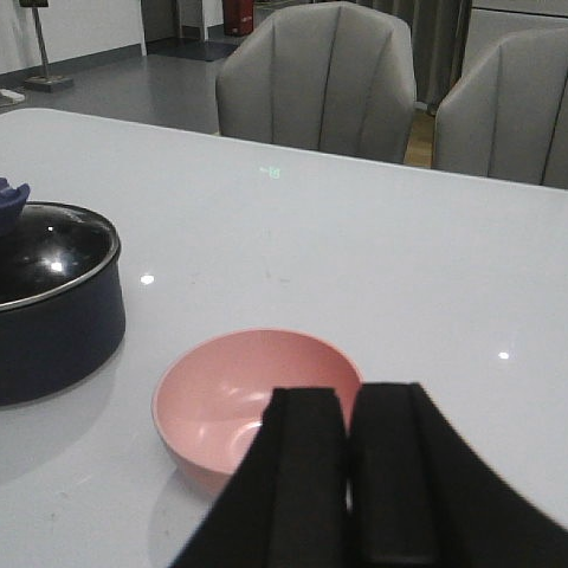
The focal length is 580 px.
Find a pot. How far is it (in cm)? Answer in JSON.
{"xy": [42, 307], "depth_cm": 39.6}
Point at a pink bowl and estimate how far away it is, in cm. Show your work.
Position in the image: (212, 397)
Opposite edges: (164, 441), (336, 350)
Size in the image = √((336 - 164)² + (441 - 350)²) = 195 px
Physical size ≈ 12.9 cm
Distance from the camera = focal length · physical size / size in the image = 580 · 12.9 / 195 = 38.4 cm
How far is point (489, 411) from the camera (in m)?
0.45
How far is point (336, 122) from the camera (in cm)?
144.0
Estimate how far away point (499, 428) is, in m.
0.44
